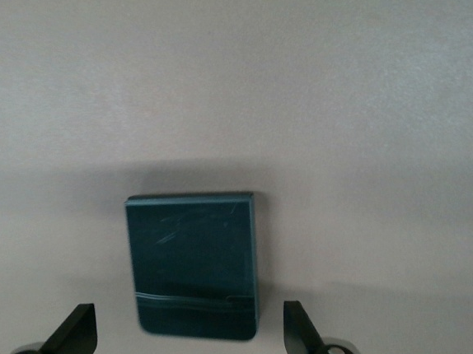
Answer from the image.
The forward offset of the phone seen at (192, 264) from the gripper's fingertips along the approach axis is 0.8cm.
